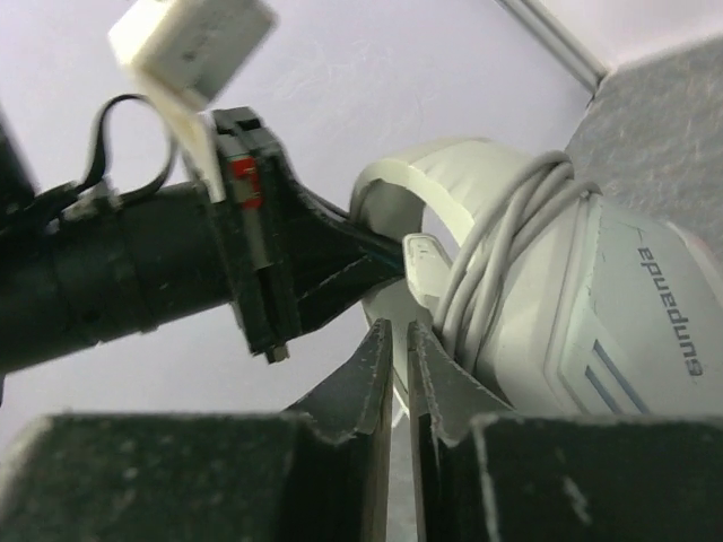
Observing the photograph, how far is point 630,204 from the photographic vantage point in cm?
50.3

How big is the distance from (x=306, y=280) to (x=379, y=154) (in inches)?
20.13

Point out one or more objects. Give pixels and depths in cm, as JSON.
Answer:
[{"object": "chevron-marked earcup", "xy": [652, 328], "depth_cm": 12.4}]

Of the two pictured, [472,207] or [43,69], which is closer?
[472,207]

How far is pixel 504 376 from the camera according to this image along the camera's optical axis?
128mm

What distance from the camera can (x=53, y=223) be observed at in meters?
0.19

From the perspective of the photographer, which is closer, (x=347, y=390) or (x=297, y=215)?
(x=347, y=390)

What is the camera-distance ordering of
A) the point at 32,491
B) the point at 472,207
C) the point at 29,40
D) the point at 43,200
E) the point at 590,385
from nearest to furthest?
the point at 32,491 → the point at 590,385 → the point at 472,207 → the point at 43,200 → the point at 29,40

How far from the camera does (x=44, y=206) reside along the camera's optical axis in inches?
7.42

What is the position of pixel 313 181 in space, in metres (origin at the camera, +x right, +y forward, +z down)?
(-0.065, 0.695, -0.126)

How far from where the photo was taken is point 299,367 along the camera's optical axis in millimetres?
726

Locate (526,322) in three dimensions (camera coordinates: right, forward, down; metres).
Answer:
(0.044, 0.127, 0.014)

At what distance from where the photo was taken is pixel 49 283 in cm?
18.5

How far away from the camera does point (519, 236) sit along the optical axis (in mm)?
137

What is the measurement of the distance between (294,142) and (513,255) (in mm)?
587

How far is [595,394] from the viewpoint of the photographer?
11.8 centimetres

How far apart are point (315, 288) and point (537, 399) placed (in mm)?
136

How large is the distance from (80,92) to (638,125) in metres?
0.67
